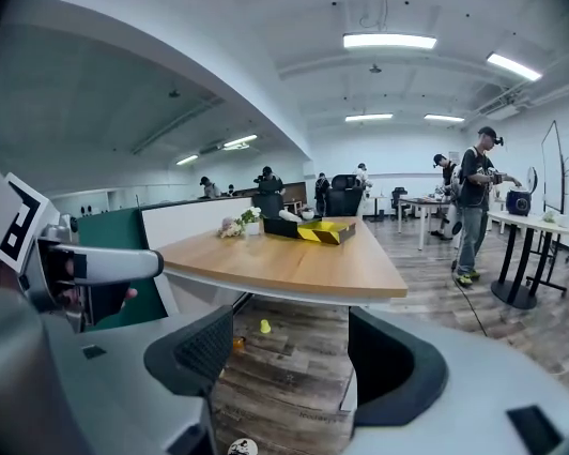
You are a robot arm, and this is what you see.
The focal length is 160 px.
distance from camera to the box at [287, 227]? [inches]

Approx. 29.6 in

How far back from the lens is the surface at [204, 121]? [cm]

Approx. 369.1 cm

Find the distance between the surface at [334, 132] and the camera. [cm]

Approx. 462.9 cm

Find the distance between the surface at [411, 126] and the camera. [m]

Approx. 3.724 m

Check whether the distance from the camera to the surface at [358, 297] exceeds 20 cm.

Yes

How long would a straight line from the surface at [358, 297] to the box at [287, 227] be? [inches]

Approx. 18.9 in

